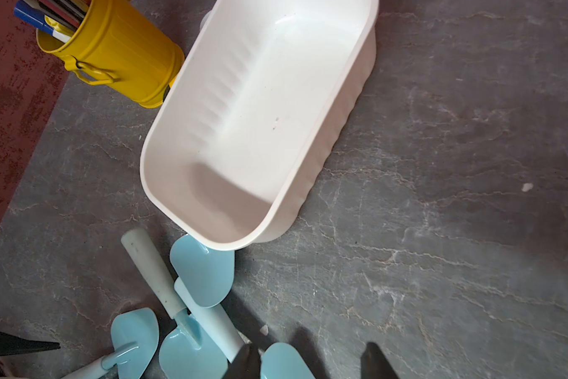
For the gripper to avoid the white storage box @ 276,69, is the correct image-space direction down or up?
down

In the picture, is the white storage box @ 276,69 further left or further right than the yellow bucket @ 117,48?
right

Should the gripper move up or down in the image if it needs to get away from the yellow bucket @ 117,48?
down

